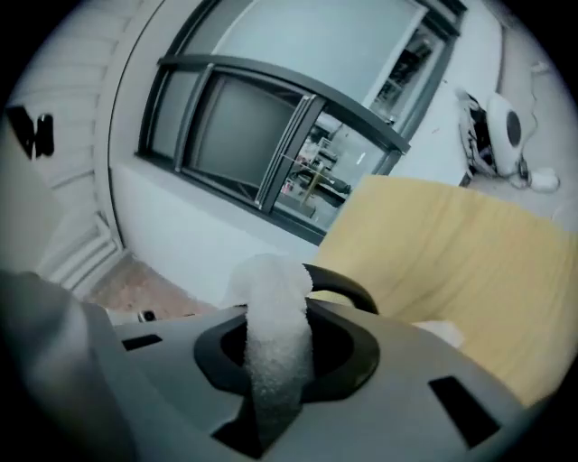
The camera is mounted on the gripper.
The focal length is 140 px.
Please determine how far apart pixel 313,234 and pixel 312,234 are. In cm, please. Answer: 2.7 cm.
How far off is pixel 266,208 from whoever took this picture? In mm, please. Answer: 1006 mm.
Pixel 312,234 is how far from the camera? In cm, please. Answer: 111.1 cm.
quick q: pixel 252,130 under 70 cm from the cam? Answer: No.
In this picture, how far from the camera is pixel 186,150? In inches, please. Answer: 34.4 in.
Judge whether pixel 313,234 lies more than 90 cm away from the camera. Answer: Yes.
